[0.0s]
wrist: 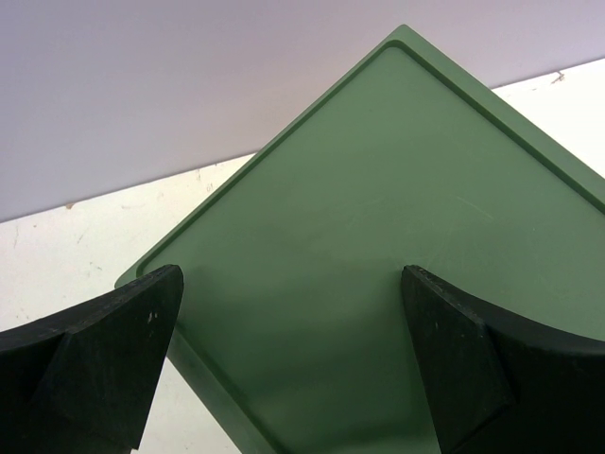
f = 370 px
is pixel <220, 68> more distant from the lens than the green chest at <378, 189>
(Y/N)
Y
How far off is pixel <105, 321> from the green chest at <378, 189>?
I get 110 mm.
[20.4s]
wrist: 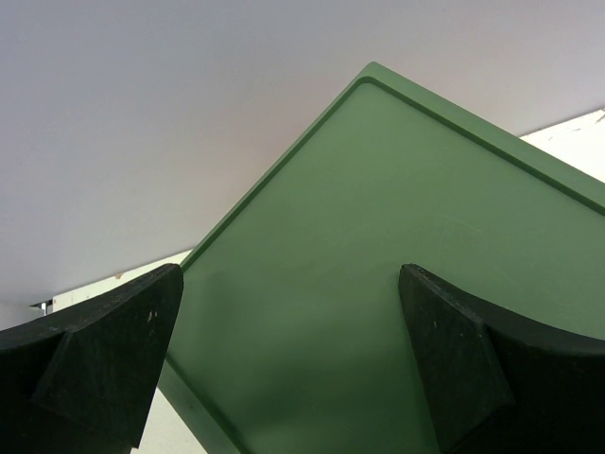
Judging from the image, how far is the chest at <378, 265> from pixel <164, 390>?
About 101 mm, straight-line.
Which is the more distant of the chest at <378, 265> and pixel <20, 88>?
Pixel <20, 88>, I'd say.
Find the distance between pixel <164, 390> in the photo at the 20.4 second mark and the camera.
Estimated at 151 mm.
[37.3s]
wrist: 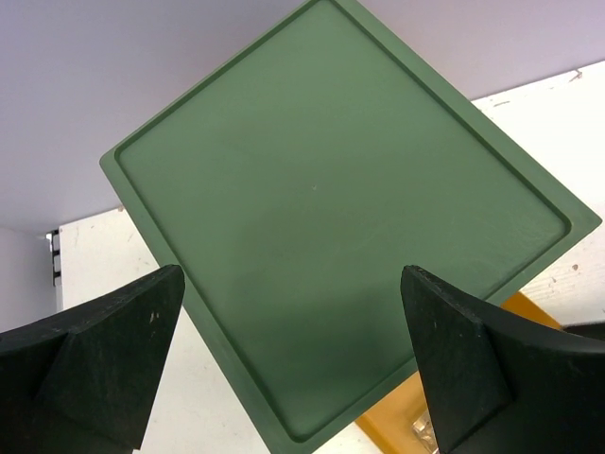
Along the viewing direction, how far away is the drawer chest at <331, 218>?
About 189 mm.
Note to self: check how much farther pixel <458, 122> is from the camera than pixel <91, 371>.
103 mm behind.
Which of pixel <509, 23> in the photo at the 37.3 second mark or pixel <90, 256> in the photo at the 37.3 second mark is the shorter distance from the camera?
The closer one is pixel <509, 23> in the photo at the 37.3 second mark.
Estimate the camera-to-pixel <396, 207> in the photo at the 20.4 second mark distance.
I'd say 154 mm.
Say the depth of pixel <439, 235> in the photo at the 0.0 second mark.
Roughly 149 mm from the viewpoint.
